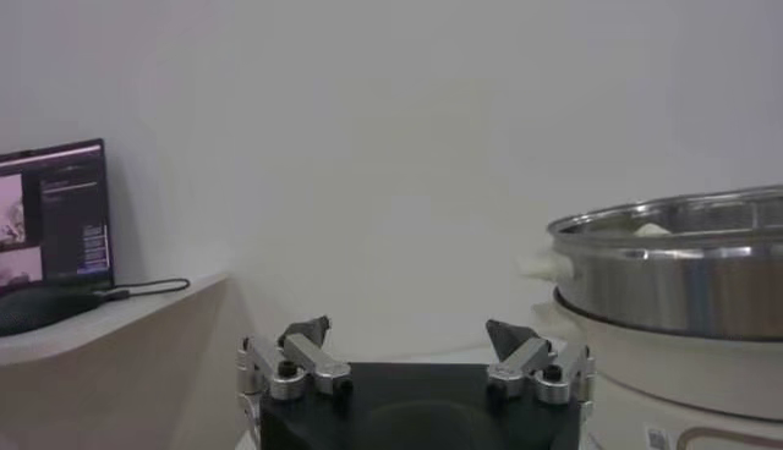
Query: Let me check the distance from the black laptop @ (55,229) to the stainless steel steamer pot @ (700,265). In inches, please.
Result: approx. 35.3 inches
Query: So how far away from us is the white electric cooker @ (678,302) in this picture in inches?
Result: approx. 11.0 inches
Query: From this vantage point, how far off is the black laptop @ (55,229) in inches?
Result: approx. 27.1 inches
